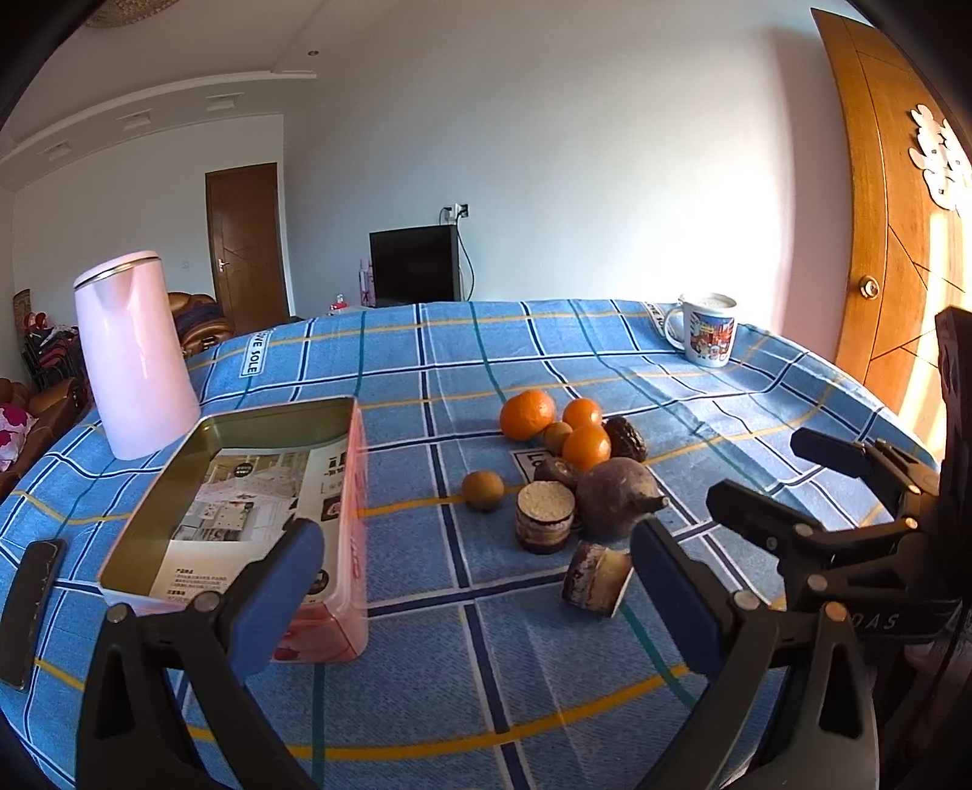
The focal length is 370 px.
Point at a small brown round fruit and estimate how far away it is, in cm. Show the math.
Pixel: (483, 490)
Endpoints: (460, 491), (505, 491)
Size in the image = 505 - 460 = 45 px
Actual size: about 2.9 cm
Depth = focal length * actual size / size in the image = 370 * 2.9 / 45 = 23.8 cm
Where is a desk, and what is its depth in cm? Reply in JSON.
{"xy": [547, 699], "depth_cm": 12.1}
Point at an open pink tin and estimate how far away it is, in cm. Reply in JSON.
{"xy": [243, 505], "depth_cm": 23.3}
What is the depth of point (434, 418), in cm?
34.4
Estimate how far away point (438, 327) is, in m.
0.49
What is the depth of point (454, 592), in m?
0.18
